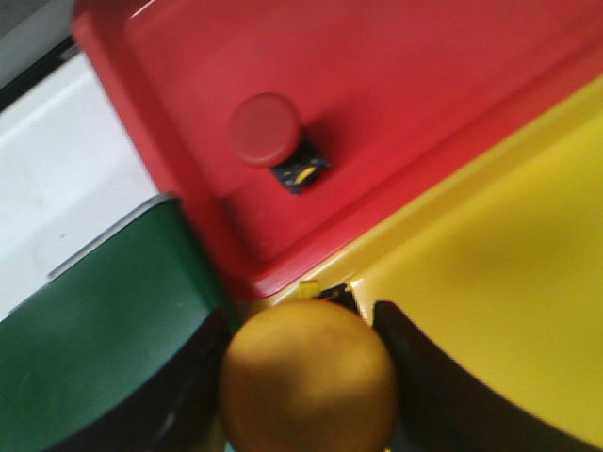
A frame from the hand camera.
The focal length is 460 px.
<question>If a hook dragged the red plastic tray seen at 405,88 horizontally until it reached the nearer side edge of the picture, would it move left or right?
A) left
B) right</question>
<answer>B) right</answer>
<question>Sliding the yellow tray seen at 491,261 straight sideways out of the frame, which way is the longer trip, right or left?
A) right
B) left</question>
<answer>B) left</answer>
